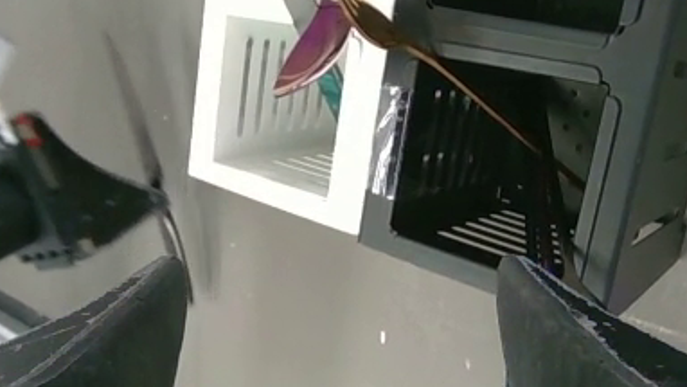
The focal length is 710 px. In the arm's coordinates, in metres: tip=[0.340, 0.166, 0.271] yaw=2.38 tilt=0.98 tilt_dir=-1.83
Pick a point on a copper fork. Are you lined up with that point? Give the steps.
Copper fork: at (376, 27)
Spot straight below the gripper: (637, 189)
Error right in the picture ≈ -0.059 m
Error up in the picture ≈ 0.067 m
Picture right, in the arm's axes = (cos(yaw), sin(yaw)) = (cos(2.38), sin(2.38)) = (-0.724, 0.690)
Picture up, in the arm's axes = (-sin(yaw), cos(yaw)) = (-0.690, -0.724)
Move = error right × picture right + error up × picture up = -0.059 × (-0.724, 0.690) + 0.067 × (-0.690, -0.724) = (-0.004, -0.089) m
Goal = tip + move = (0.340, 0.166) + (-0.004, -0.089) = (0.336, 0.077) m
Length of the move = √((-0.004)² + (-0.089)²) = 0.089 m
Lined up (within 0.02 m)? 0.089 ≥ 0.02, so no
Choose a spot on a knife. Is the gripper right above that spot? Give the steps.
Knife: at (299, 9)
Spot straight below the gripper: (637, 189)
Error right in the picture ≈ -0.106 m
Error up in the picture ≈ 0.079 m
Picture right, in the arm's axes = (cos(yaw), sin(yaw)) = (cos(2.38), sin(2.38)) = (-0.724, 0.690)
Picture up, in the arm's axes = (-sin(yaw), cos(yaw)) = (-0.690, -0.724)
Move = error right × picture right + error up × picture up = -0.106 × (-0.724, 0.690) + 0.079 × (-0.690, -0.724) = (0.022, -0.130) m
Goal = tip + move = (0.340, 0.166) + (0.022, -0.130) = (0.362, 0.036) m
Length of the move = √(0.022² + (-0.130)²) = 0.132 m
Lined up (within 0.02 m)? 0.132 ≥ 0.02, so no
